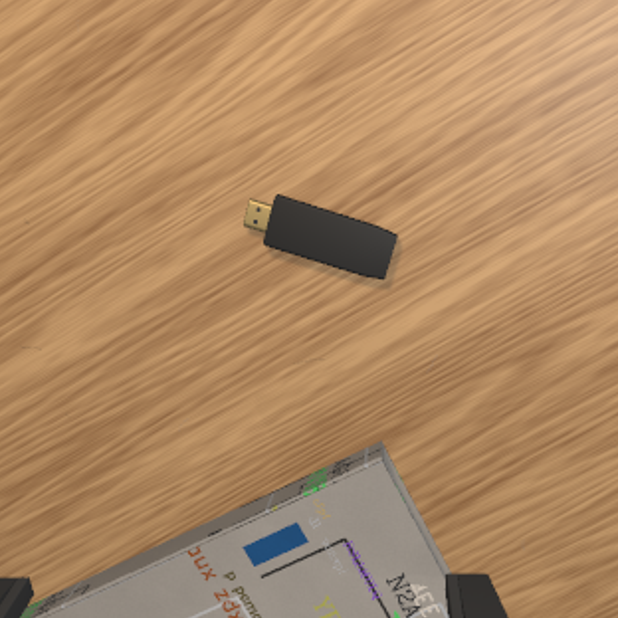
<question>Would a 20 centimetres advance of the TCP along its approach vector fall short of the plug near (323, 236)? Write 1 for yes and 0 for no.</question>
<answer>0</answer>
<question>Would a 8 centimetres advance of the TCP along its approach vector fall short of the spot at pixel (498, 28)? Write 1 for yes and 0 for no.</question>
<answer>1</answer>
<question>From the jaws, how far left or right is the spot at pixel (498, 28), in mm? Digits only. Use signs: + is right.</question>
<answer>+59</answer>
